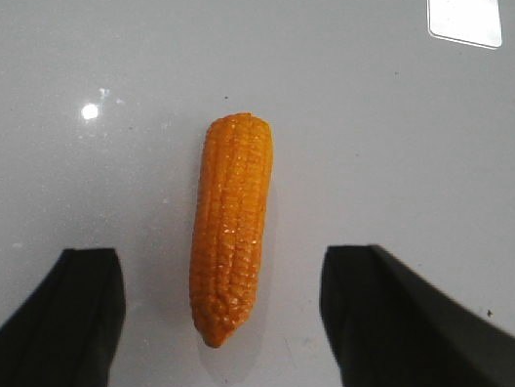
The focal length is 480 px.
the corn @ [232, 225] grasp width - 39 millimetres.
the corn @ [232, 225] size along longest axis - 135 millimetres.
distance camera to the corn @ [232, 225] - 261 millimetres.
